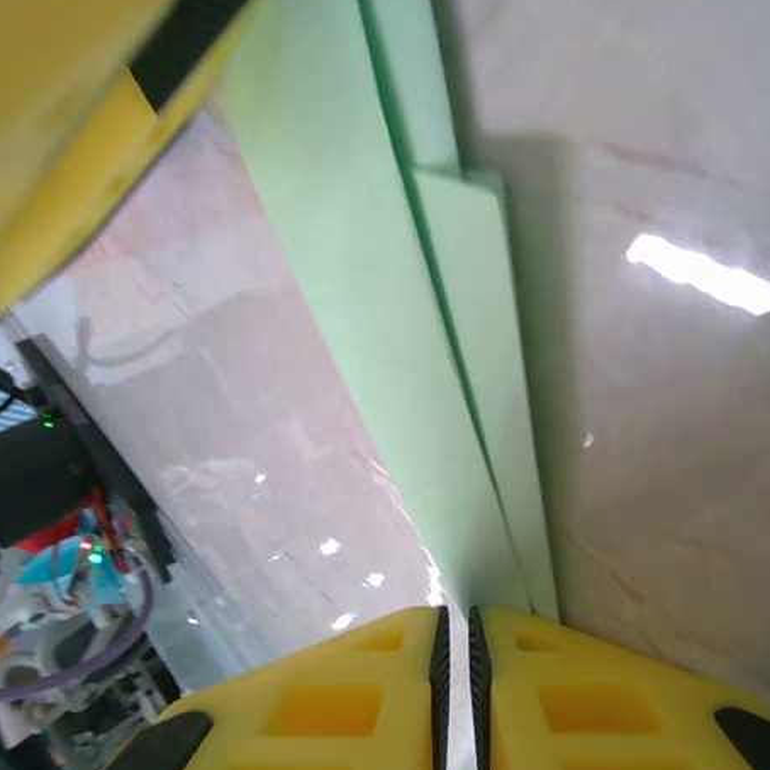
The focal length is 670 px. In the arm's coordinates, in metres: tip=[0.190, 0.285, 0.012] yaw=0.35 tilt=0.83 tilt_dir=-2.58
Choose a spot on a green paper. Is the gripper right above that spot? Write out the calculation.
Green paper: at (306, 111)
Going straight down, the gripper lands at: (478, 625)
Gap right in the image ≈ -0.027 m
Gap up in the image ≈ 0.065 m
Image right, in the arm's axes = (cos(yaw), sin(yaw)) = (cos(0.35), sin(0.35)) = (0.939, 0.343)
Image up, in the arm's axes = (-sin(yaw), cos(yaw)) = (-0.343, 0.939)
Move = gap right × image right + gap up × image up = -0.027 × (0.939, 0.343) + 0.065 × (-0.343, 0.939) = (-0.048, 0.052) m
New position = tip + move = (0.190, 0.285) + (-0.048, 0.052) = (0.142, 0.337) m
Distance to move = √((-0.048)² + 0.052²) = 0.071 m
Lined up (within 0.02 m)? 0.071 ≥ 0.02, so no
